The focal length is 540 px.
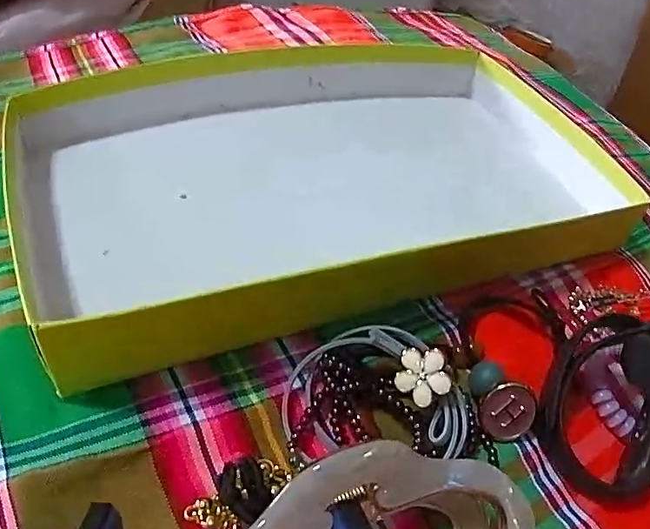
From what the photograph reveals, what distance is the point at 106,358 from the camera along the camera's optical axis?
140mm

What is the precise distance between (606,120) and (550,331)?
264mm

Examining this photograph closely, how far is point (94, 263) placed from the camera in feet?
0.597

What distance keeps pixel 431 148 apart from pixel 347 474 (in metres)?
0.207

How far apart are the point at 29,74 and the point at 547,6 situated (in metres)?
1.305

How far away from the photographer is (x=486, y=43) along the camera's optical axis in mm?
438

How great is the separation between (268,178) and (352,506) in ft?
0.512

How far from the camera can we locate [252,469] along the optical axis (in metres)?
0.132

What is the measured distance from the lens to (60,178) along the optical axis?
21.5cm

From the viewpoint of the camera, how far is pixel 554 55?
1.217 metres

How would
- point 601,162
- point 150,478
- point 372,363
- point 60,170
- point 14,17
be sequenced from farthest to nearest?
point 14,17, point 601,162, point 60,170, point 372,363, point 150,478

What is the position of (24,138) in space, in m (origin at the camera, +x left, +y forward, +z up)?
(0.135, 0.218, 0.065)

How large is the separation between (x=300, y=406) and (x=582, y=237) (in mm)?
152

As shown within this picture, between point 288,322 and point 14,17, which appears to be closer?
point 288,322

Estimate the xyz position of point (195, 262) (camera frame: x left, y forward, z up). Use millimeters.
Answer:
(46, 190, 1)

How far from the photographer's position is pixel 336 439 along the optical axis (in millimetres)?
151

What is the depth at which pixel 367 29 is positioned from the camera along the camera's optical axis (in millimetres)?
390

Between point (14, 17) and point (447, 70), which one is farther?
point (14, 17)

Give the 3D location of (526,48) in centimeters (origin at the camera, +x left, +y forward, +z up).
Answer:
(-48.5, 113.1, 52.1)

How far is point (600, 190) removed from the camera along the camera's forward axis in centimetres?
26.4

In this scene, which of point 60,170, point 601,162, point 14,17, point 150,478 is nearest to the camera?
point 150,478

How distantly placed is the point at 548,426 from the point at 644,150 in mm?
309

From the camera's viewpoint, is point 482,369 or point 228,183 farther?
point 228,183
